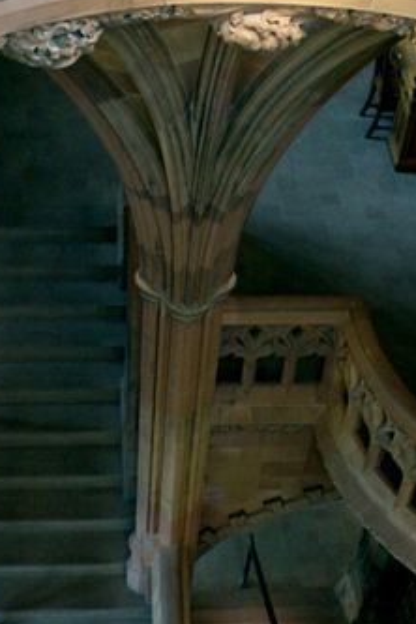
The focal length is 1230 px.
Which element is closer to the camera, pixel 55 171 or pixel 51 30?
pixel 51 30

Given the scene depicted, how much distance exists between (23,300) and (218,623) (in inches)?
147

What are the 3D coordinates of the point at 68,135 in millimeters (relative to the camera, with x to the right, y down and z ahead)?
(-971, -1217, 8662)

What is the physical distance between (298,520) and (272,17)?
8.78 metres

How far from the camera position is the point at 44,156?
852cm

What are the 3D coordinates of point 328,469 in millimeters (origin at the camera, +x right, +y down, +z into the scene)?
(722, 940, 7321)

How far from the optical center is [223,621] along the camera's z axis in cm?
1025

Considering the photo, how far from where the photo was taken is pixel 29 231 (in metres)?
8.11

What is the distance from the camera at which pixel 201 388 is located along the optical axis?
22.1 ft

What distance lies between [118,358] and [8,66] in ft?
8.28

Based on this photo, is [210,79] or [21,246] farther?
[21,246]

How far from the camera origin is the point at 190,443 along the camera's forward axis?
695 cm

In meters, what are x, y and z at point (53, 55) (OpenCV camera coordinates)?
(-0.48, -0.79, 3.87)

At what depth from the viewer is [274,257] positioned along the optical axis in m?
7.50

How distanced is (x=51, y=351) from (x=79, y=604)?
1.63 meters

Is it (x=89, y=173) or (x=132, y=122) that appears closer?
(x=132, y=122)

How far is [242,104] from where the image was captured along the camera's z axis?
5.35 meters

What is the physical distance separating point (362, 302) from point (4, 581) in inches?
108

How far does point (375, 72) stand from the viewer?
9.11 meters

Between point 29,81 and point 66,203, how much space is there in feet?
4.31

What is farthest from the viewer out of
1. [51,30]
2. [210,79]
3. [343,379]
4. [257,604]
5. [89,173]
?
[257,604]

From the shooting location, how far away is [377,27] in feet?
13.2

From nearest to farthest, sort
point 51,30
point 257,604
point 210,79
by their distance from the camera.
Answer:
1. point 51,30
2. point 210,79
3. point 257,604
